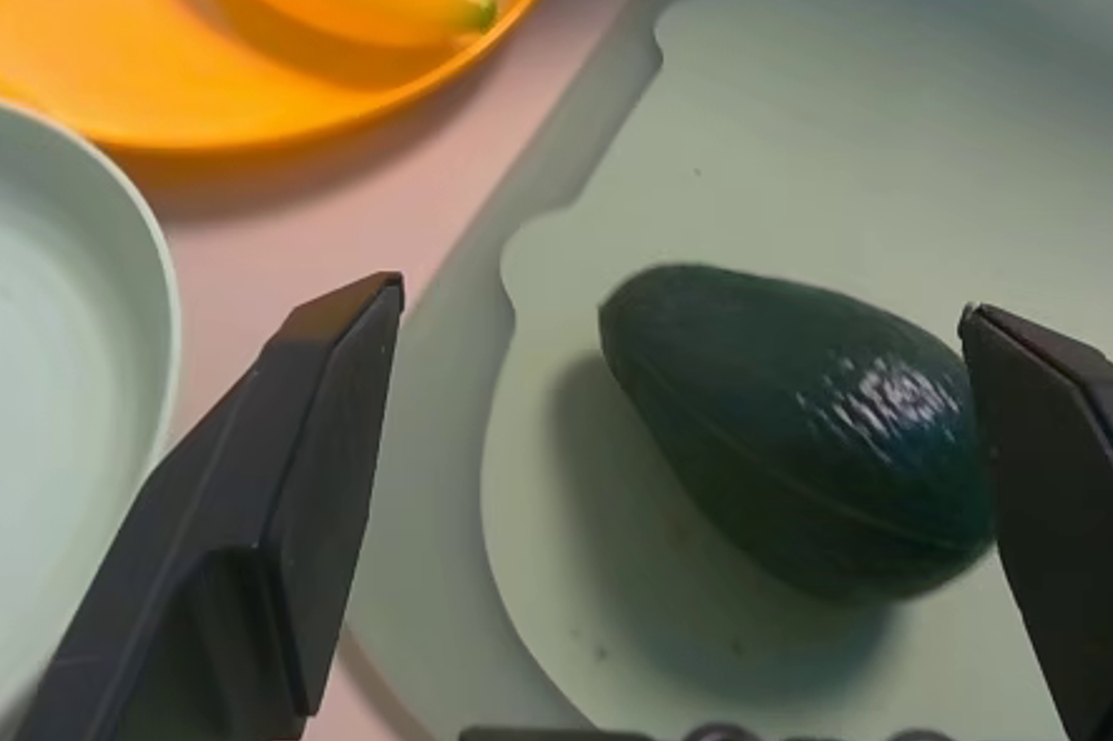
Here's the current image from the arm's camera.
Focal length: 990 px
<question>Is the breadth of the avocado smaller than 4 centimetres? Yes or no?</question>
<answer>no</answer>
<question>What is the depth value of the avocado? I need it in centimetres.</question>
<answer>17.3</answer>
